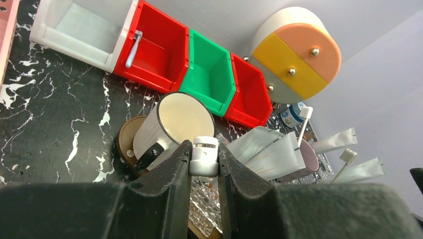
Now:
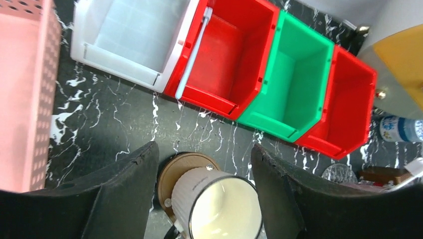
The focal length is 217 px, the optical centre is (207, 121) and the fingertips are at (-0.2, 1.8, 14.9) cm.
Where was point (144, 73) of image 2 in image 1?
[97, 53]
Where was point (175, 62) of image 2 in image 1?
[123, 42]
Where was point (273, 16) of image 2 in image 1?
[185, 30]
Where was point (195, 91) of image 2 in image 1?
[140, 69]
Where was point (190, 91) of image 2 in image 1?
[135, 70]
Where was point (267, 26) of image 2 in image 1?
[183, 35]
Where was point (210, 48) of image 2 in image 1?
[145, 56]
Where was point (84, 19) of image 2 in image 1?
[46, 8]
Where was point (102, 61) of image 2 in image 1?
[60, 42]
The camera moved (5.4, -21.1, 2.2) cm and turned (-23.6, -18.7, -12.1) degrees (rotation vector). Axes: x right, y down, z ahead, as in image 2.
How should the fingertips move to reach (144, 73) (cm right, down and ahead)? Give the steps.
Match in image 1: (97, 53)
Lens distortion: small
Without the rotation = (97, 53) rotated by (23.6, 18.7, 12.1) degrees = (188, -72)
Disparity in y = -72 − 73 = -145 px
Pixels from centre = -72 − 121 = -193 px
Depth = (focal length × move down − pixels from centre × move ahead) / disparity = (217 × (-21.1) − (-193) × 2.2) / (-145) = (-4578.7 − (-424.6)) / (-145) = -4154.1 / (-145) = 28.6 cm
Right of the camera = (x − centre x) × depth / focal length = (144 − 207) × 28.6 / 217 = -8.3 cm
Down from the camera = (y − centre y) × depth / focal length = (73 − 121) × 28.6 / 217 = -6.3 cm
From the fingertips = (right, down, depth) − fingertips = (-8.3, -6.3, 28.6) − (-0.2, 1.8, 14.9) = (-8.1, -8.1, 13.7) cm
Between the fingers? no
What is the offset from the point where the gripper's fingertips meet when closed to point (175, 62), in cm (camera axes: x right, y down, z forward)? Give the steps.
Match in image 1: (123, 42)
Lens distortion: small
Without the rotation = (123, 42) rotated by (23.6, 18.7, 12.1) degrees = (218, -88)
Disparity in y = -88 − 62 = -150 px
Pixels from centre = -88 − 121 = -209 px
Depth = (focal length × move down − pixels from centre × move ahead) / disparity = (217 × (-21.1) − (-209) × 2.2) / (-150) = (-4578.7 − (-459.8)) / (-150) = -4118.9 / (-150) = 27.5 cm
Right of the camera = (x − centre x) × depth / focal length = (175 − 207) × 27.5 / 217 = -4.1 cm
Down from the camera = (y − centre y) × depth / focal length = (62 − 121) × 27.5 / 217 = -7.5 cm
From the fingertips = (right, down, depth) − fingertips = (-4.1, -7.5, 27.5) − (-0.2, 1.8, 14.9) = (-3.9, -9.3, 12.6) cm
Between the fingers? no
